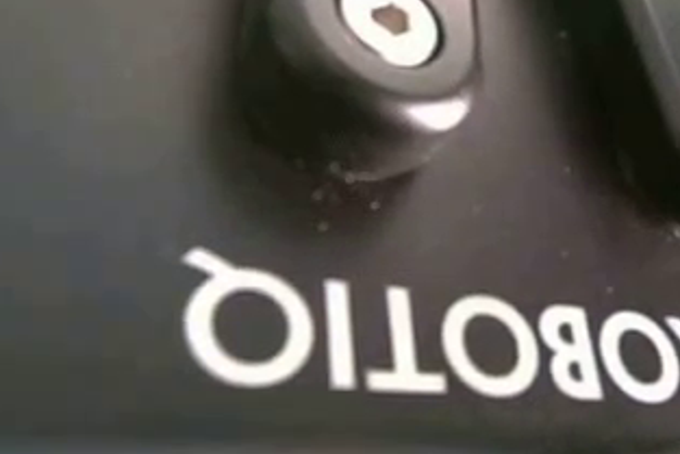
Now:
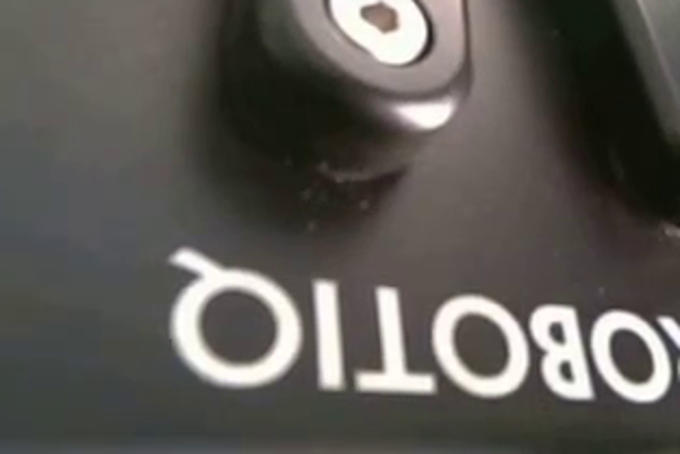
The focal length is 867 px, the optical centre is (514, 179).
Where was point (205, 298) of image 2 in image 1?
moved
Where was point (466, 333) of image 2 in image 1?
moved
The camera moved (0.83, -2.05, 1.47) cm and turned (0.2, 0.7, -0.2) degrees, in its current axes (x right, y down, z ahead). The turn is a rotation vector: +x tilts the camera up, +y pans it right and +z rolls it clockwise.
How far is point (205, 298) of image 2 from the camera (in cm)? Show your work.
Same point in image 1: it moved, so can't triangulate
Estimated depth ≈ 6.6 cm
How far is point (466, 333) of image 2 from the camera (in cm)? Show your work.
Same point in image 1: it moved, so can't triangulate
Estimated depth ≈ 7.5 cm
